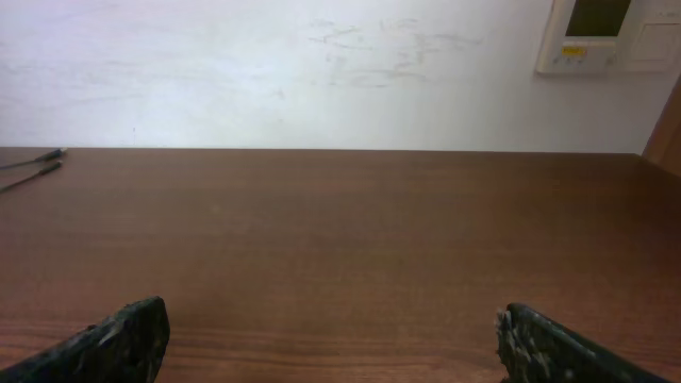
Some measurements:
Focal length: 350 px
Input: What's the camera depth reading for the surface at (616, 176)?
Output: Relative to the camera, the surface at (616, 176) sits at a depth of 0.551 m.
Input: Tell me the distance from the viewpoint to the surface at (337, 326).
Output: The estimated depth of the surface at (337, 326) from the camera is 0.294 m.
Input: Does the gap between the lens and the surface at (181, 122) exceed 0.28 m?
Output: yes
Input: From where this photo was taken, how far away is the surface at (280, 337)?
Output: From the lens, the surface at (280, 337) is about 0.283 m away.
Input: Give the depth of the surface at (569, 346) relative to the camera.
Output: Along the camera's viewing axis, the surface at (569, 346) is 0.068 m out.
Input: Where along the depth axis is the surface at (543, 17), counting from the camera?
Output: Looking through the camera, the surface at (543, 17) is about 0.522 m away.
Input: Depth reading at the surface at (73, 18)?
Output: The distance between the camera and the surface at (73, 18) comes out to 0.521 m.
